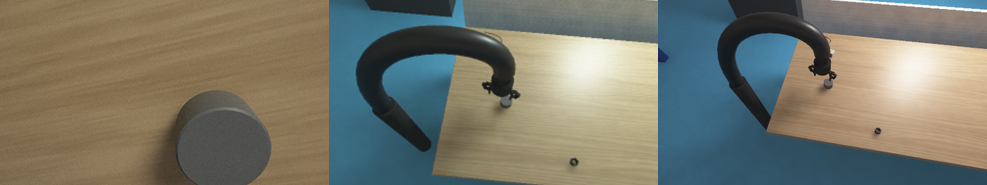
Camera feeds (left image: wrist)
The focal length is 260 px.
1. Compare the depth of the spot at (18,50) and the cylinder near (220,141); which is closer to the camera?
cylinder near (220,141)
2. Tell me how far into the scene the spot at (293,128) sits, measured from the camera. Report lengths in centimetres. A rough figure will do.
16
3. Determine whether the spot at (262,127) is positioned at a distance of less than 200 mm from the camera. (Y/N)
Y.
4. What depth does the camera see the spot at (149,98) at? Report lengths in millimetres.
157
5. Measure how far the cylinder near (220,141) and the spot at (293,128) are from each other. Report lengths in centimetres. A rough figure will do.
6
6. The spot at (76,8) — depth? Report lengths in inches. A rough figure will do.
6
